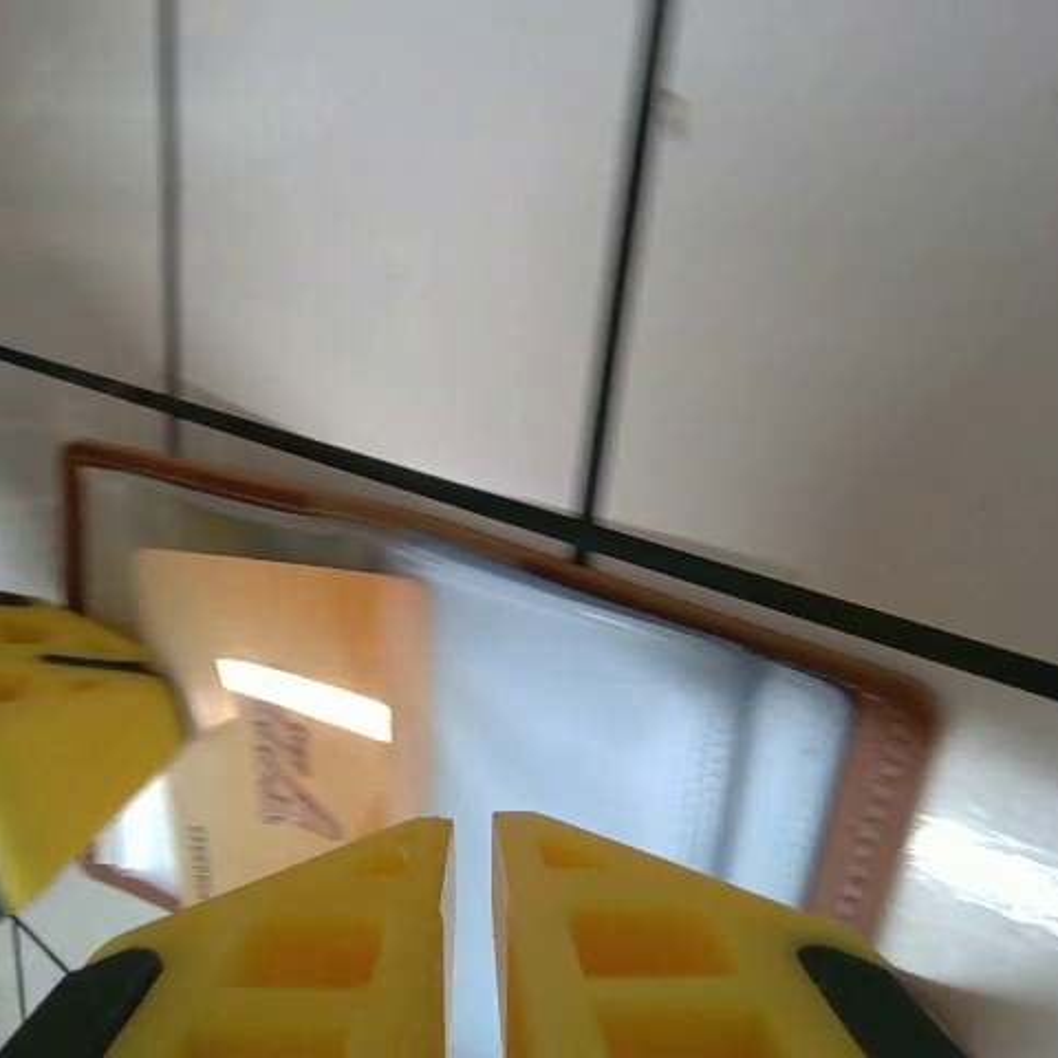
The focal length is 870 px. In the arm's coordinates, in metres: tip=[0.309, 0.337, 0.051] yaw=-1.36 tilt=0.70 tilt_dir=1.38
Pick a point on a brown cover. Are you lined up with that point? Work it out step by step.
Brown cover: pixel (893, 728)
Where the gripper would land if lowered vertically: (638, 737)
Error right in the picture ~ 0.031 m
Error up in the picture ~ 0.007 m
Picture right, in the arm's axes = (cos(yaw), sin(yaw)) = (cos(-1.36), sin(-1.36)) = (0.209, -0.978)
Picture up, in the arm's axes = (-sin(yaw), cos(yaw)) = (0.978, 0.209)
Move = error right * picture right + error up * picture up = 0.031 * (0.209, -0.978) + 0.007 * (0.978, 0.209) = (0.013, -0.029) m
Goal = tip + move = (0.309, 0.337) + (0.013, -0.029) = (0.322, 0.308) m
Length of the move = sqrt(0.013**2 + (-0.029)**2) = 0.032 m
Lined up (within 0.02 m)? 0.032 >= 0.02, so no
